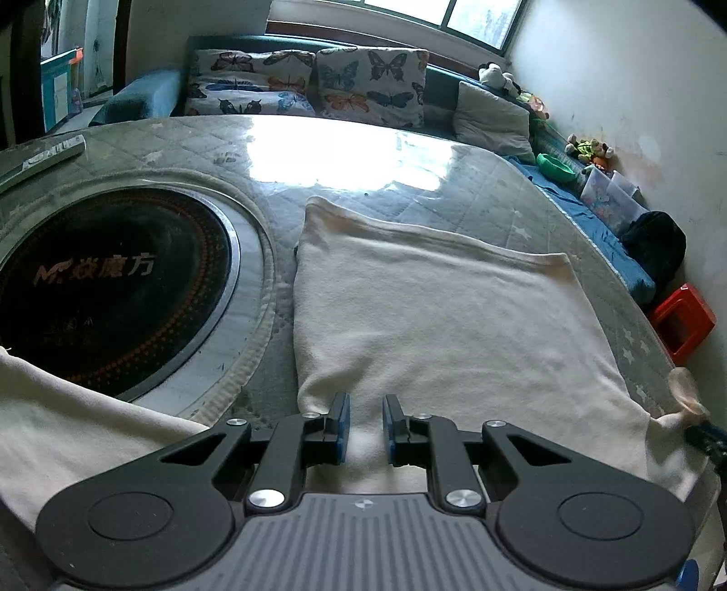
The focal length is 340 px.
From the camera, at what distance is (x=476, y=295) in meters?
0.263

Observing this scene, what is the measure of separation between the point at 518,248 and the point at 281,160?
0.287 metres

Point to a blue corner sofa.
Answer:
[590,213]

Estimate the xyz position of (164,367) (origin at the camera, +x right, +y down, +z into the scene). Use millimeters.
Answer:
(-114, 27, 165)

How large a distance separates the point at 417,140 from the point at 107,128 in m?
0.502

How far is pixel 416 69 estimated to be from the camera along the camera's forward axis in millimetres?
1527

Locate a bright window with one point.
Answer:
[454, 14]

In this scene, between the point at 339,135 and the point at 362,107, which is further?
the point at 362,107

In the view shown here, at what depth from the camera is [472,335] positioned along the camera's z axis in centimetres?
23.2

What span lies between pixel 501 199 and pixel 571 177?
1897mm

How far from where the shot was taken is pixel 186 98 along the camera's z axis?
116.2cm

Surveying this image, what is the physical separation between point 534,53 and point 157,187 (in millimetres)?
3296

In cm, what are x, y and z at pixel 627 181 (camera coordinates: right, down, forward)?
(157.1, -82.9, 144.2)

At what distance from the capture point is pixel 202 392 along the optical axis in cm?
16.3

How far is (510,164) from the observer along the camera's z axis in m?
0.584

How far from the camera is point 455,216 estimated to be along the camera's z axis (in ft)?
1.164

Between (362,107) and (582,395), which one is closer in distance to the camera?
(582,395)

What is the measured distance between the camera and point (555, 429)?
0.645 ft

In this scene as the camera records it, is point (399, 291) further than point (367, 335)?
Yes

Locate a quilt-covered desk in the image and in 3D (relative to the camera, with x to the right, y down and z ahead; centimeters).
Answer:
[409,181], at (5.2, -16.6, 38.1)

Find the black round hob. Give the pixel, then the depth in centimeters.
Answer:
(105,286), 18.5 centimeters
